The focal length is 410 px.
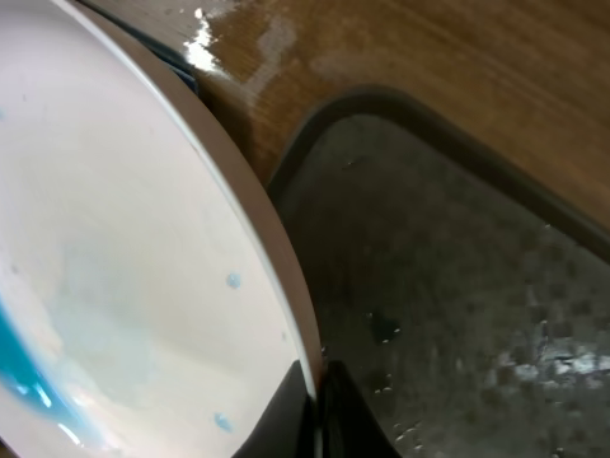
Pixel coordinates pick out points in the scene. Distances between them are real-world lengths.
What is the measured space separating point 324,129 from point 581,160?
0.500 ft

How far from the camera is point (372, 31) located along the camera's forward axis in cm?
23.9

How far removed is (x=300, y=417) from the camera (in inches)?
2.59

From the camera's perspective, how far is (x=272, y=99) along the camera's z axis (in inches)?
9.87

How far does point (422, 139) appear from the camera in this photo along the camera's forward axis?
0.242 m

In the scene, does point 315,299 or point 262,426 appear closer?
point 262,426

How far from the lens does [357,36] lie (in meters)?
0.240

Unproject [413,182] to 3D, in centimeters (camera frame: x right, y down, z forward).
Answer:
(6.6, -2.8, 24.7)

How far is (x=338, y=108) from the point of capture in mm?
246

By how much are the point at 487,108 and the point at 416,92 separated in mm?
43

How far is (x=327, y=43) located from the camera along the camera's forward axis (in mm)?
242

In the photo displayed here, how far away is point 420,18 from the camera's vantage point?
0.770ft

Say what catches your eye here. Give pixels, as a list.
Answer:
- plate (106,242)

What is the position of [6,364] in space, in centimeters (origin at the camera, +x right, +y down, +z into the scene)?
(-10.3, 4.7, 14.5)

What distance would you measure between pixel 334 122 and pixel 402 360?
0.512ft

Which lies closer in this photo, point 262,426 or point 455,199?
point 262,426

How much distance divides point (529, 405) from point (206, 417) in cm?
22.9
